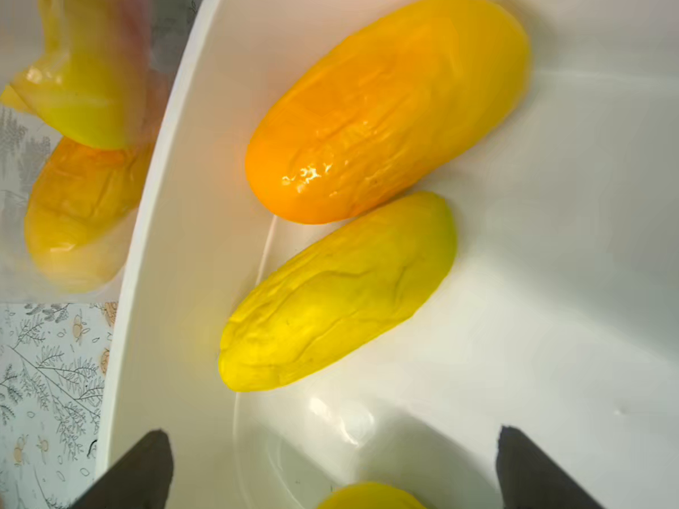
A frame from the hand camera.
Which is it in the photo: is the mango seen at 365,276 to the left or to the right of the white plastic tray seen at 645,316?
Left

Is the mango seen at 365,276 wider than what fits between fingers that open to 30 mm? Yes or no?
Yes

